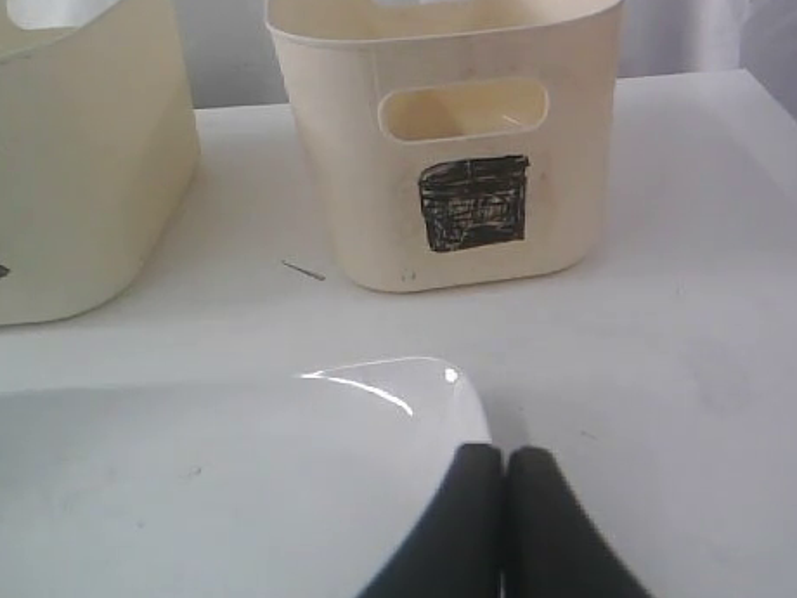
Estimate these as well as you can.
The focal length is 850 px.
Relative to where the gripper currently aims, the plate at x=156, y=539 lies 5 inches left and 6 inches down.
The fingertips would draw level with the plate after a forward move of 7 inches.
